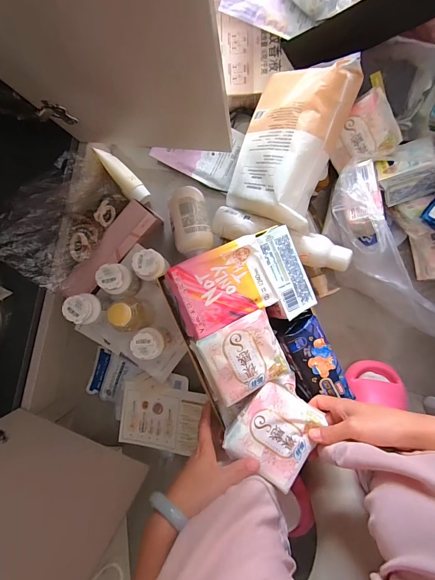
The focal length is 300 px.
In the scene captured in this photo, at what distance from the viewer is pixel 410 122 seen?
0.51 m

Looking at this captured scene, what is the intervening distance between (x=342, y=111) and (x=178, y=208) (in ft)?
0.99

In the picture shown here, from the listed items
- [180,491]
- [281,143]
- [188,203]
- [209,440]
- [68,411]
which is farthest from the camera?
[68,411]

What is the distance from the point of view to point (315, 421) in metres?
0.39

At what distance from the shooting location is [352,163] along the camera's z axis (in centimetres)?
47.5

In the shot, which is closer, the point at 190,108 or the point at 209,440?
the point at 209,440

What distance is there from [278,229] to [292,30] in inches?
13.68

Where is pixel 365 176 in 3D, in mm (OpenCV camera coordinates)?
(237, -182, 483)

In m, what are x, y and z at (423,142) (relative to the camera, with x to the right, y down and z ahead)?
(0.341, -0.243, 0.499)

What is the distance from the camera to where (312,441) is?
0.39 metres

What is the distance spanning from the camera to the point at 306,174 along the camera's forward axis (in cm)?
47.0

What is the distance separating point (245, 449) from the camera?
1.238 feet

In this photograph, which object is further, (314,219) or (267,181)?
(314,219)

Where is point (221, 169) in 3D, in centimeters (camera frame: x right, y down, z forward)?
(0.9, -24.4, 61.1)

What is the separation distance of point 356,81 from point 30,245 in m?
0.58

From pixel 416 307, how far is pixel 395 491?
0.34 metres

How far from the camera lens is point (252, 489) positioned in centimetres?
34.8

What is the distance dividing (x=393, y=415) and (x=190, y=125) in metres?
0.60

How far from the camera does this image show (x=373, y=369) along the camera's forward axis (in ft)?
1.96

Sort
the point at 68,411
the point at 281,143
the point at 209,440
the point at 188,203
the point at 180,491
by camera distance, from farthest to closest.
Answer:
the point at 68,411 > the point at 188,203 > the point at 281,143 > the point at 209,440 > the point at 180,491

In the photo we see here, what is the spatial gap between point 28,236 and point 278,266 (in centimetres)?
41.8

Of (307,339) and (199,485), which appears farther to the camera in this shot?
(307,339)

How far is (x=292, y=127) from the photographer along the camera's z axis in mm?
455
